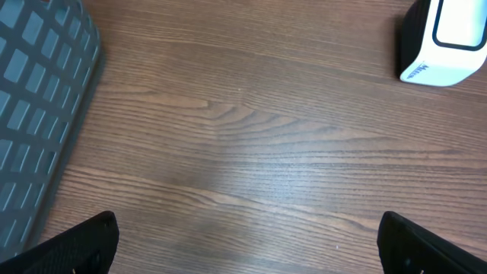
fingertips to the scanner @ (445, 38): 39 cm
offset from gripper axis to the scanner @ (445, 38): 26 cm right and 5 cm up
